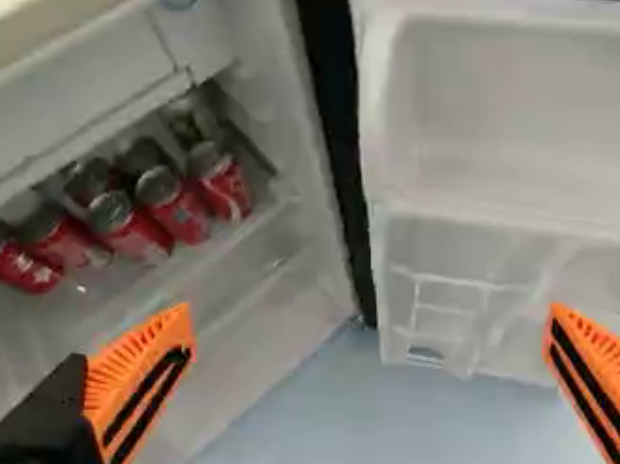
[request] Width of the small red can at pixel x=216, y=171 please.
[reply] Somewhere near 0.05m.
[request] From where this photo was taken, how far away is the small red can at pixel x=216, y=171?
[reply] Looks like 0.50m.
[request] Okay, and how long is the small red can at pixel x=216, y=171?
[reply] It comes to about 0.11m.
